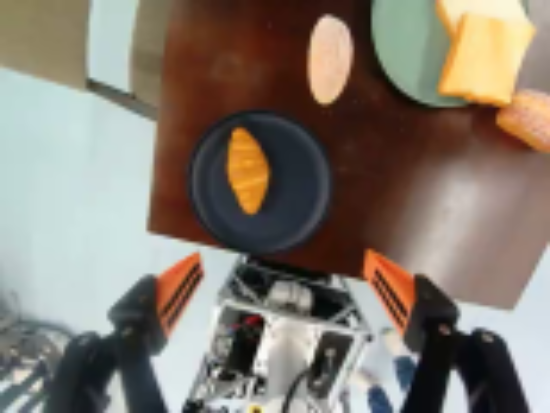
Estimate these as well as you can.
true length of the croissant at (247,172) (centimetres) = 13.3
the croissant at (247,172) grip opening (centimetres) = 6.8
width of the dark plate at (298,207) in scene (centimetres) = 25.4
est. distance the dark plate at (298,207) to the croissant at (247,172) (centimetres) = 11.6
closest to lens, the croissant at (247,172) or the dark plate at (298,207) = croissant
